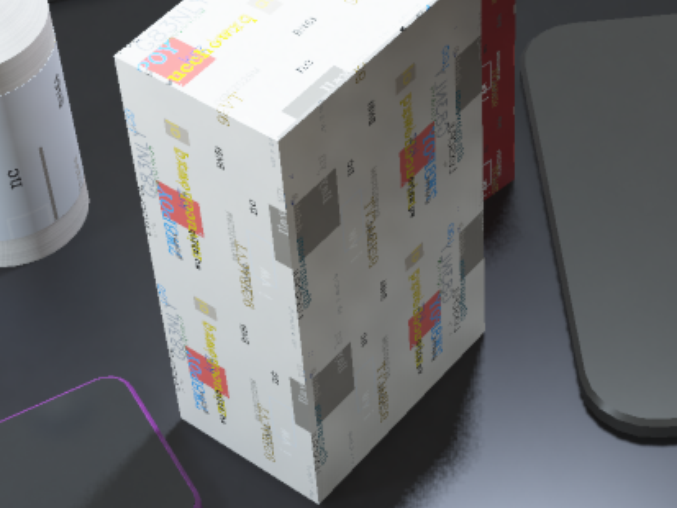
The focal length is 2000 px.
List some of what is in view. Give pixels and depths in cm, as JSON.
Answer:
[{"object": "box", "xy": [313, 185], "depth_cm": 60.2}]

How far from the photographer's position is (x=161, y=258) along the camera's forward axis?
665mm

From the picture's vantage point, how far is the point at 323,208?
613 mm

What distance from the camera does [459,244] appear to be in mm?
702

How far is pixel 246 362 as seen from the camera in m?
0.67

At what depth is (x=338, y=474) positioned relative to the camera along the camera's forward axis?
0.70 meters

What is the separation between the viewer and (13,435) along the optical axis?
722 mm

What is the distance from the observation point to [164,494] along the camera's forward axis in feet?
2.30

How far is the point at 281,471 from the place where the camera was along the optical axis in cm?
70.6
